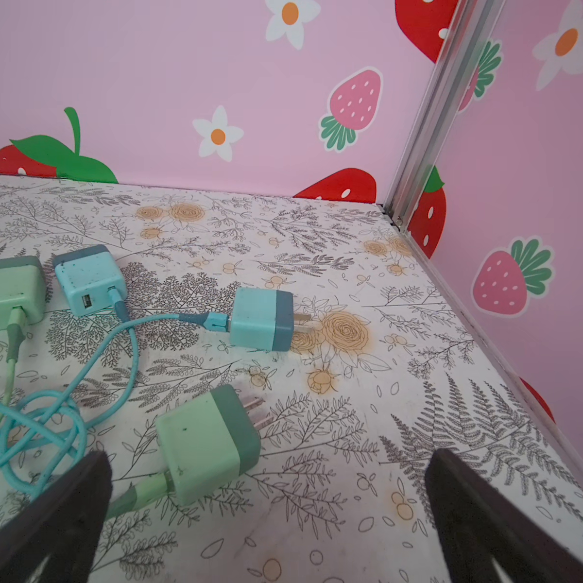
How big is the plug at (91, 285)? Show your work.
True size: about 4.9 cm
Edge pixels: (81, 249), (99, 310)
Size in pixels = sqrt((99 - 81)^2 + (310 - 249)^2) = 64 px
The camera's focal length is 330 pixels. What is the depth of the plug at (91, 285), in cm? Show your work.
Depth = focal length * true size / size in pixels = 330 * 4.9 / 64 = 25.3 cm
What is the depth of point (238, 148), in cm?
43.6
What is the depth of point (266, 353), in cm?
24.6
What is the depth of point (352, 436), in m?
0.208
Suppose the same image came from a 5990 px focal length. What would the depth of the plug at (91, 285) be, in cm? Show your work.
Depth = focal length * true size / size in pixels = 5990 * 4.9 / 64 = 458.6 cm
